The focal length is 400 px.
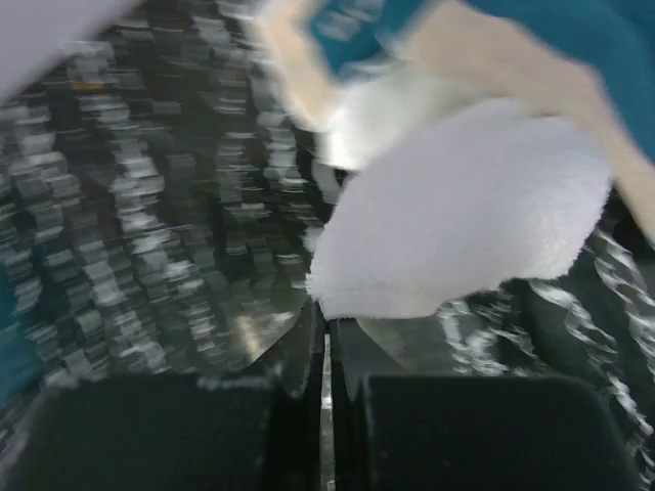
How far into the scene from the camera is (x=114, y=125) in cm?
52.9

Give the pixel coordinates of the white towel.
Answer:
[460, 215]

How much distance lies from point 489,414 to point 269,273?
0.453 metres

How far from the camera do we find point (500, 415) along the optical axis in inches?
1.26

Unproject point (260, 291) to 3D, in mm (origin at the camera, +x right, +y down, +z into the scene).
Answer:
(-86, 50, 485)

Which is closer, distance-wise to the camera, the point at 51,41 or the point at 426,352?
the point at 426,352

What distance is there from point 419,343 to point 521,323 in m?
0.103

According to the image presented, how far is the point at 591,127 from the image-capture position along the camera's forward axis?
0.912ft

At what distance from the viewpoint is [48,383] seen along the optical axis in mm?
643

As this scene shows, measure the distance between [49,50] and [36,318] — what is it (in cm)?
40.1

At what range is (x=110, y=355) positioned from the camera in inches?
23.07

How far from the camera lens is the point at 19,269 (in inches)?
24.80

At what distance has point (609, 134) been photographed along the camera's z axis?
10.83 inches

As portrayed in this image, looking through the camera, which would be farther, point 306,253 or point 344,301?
point 306,253

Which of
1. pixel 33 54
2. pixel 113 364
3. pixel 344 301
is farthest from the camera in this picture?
pixel 113 364

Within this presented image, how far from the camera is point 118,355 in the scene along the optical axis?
1.902 feet

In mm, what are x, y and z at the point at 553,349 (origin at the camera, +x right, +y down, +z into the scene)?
(214, 96, 383)

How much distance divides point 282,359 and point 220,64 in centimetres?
46.4
